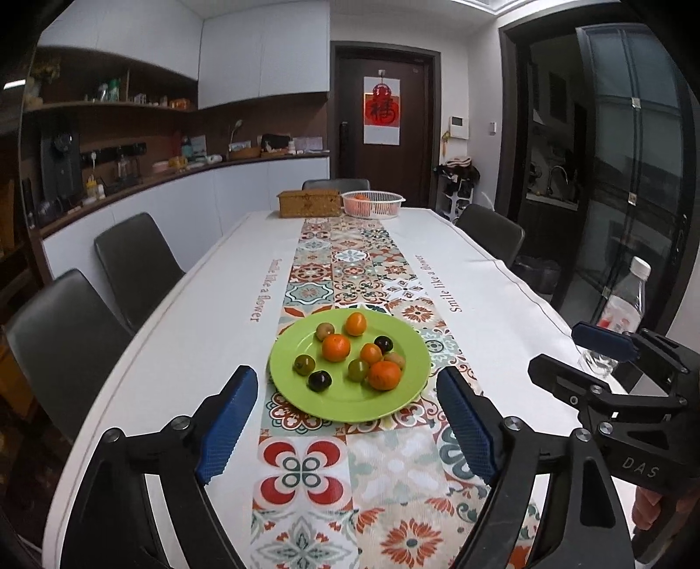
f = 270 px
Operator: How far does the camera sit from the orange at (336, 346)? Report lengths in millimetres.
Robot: 355 millimetres
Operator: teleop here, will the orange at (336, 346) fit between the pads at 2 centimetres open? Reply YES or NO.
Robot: NO
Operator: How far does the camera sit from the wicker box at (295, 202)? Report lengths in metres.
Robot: 1.026 metres
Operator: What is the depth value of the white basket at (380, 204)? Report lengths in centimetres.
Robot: 100.0 centimetres
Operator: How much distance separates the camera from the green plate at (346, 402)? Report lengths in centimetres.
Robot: 30.3 centimetres
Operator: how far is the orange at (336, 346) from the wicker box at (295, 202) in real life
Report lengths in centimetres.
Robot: 83.1 centimetres
